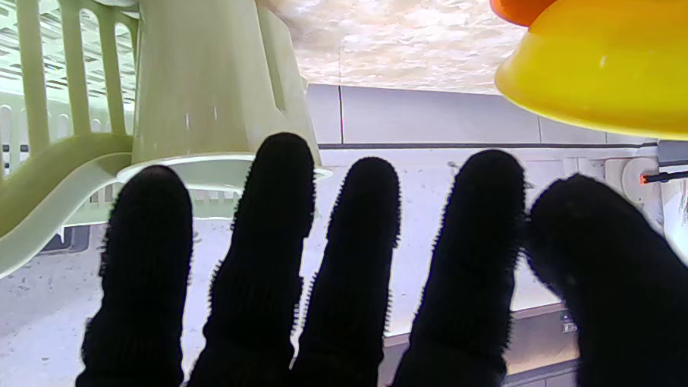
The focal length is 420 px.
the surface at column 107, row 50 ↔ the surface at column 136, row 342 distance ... 18 centimetres
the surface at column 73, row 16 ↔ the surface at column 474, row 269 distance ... 21 centimetres
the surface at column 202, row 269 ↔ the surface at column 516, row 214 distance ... 54 centimetres
